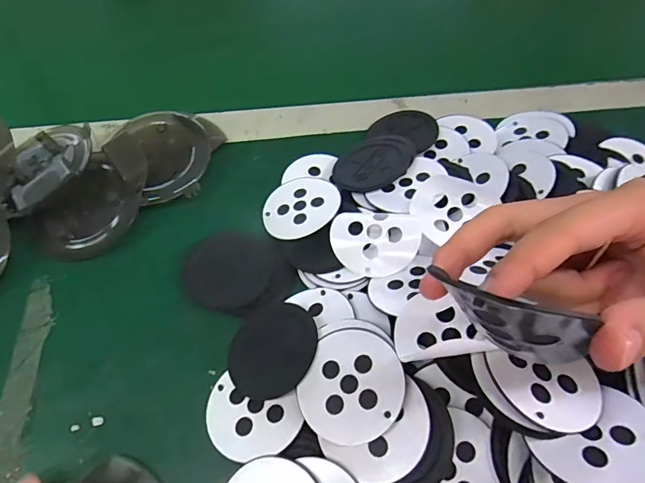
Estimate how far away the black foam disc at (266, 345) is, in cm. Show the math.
Edge pixels: (273, 304), (272, 399)
Actual span ~ 6.1 cm
Span in the image = sqrt((273 - 272)**2 + (399 - 304)**2) = 95 px
Focal length ~ 430 px
Depth = focal length * actual span / span in the image = 430 * 6.1 / 95 = 27.6 cm
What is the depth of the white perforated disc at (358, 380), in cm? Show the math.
Edge pixels: (351, 329), (351, 445)
Actual span ~ 6.6 cm
Span in the image = 445 - 329 = 116 px
Depth = focal length * actual span / span in the image = 430 * 6.6 / 116 = 24.5 cm
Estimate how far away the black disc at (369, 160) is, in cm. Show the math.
Edge pixels: (338, 187), (410, 140)
Actual span ~ 7.0 cm
Span in the image = sqrt((410 - 338)**2 + (187 - 140)**2) = 86 px
Depth = focal length * actual span / span in the image = 430 * 7.0 / 86 = 35.0 cm
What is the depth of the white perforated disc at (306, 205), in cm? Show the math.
Edge pixels: (262, 208), (339, 207)
Actual span ~ 6.0 cm
Span in the image = sqrt((339 - 262)**2 + (208 - 207)**2) = 77 px
Depth = focal length * actual span / span in the image = 430 * 6.0 / 77 = 33.5 cm
